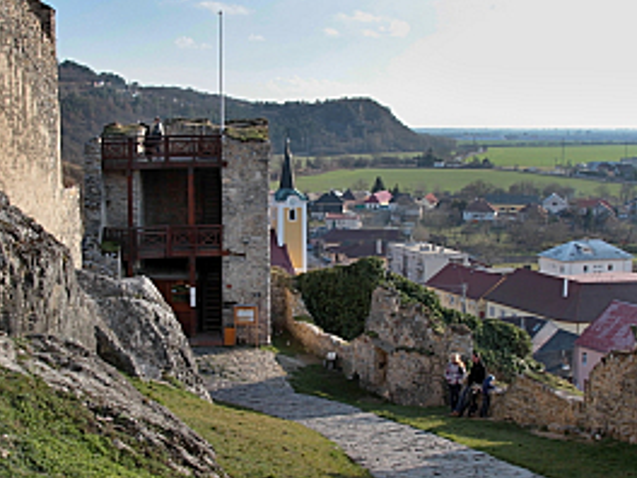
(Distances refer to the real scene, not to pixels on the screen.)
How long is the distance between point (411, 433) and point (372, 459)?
8.21 ft

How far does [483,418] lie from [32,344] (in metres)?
10.8

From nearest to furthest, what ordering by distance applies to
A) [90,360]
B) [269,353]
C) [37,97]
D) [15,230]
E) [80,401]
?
[80,401] < [90,360] < [15,230] < [37,97] < [269,353]

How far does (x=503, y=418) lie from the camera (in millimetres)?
17943

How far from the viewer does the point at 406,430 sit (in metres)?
16.1

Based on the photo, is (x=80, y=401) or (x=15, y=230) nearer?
(x=80, y=401)

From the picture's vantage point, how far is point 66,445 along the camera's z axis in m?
7.49

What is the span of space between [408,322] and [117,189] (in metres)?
13.2

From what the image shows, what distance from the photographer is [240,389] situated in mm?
21047

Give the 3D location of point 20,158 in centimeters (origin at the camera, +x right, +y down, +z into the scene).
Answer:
(-576, -156, 1843)

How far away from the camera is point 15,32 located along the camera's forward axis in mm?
18161

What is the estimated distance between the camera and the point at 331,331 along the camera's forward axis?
31.7m

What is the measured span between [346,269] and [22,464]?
25899mm

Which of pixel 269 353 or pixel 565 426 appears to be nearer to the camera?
pixel 565 426

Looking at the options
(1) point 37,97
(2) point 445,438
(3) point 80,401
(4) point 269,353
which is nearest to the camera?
(3) point 80,401

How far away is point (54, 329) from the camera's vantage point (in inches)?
485

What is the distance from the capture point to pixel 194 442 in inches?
366

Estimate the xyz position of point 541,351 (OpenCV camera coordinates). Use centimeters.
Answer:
(1294, 653, 5599)

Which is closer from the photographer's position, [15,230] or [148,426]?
[148,426]

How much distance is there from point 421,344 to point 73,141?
63532 millimetres

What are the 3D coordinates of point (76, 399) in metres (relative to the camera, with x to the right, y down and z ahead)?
(-2.18, 1.44, 8.55)

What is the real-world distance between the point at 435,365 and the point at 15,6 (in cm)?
1109

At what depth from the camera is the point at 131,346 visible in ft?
52.3
